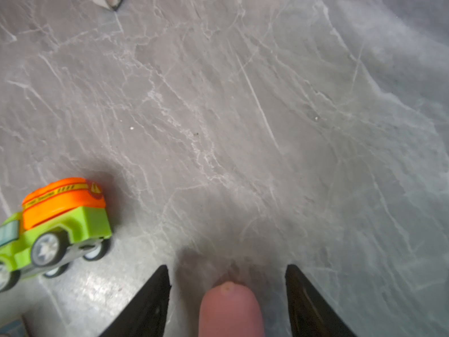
Input: How far would my fingertips travel in a straight line to get to the loose pig at column 229, row 310? In centimeters, please.
Output: 1.6
